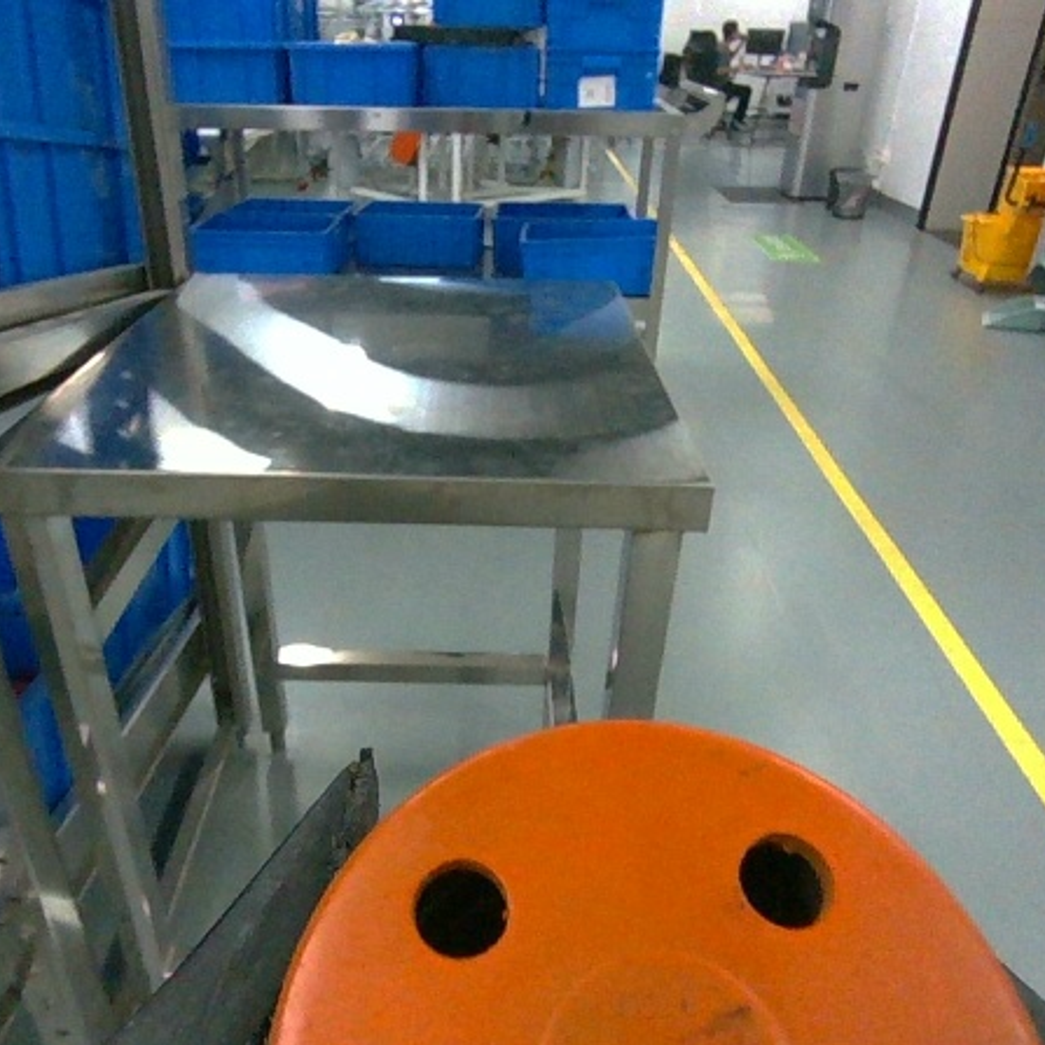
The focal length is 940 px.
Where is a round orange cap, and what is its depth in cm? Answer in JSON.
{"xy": [625, 1004], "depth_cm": 6.6}
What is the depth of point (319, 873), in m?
0.08
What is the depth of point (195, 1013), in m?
0.07
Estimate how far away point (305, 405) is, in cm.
82.6
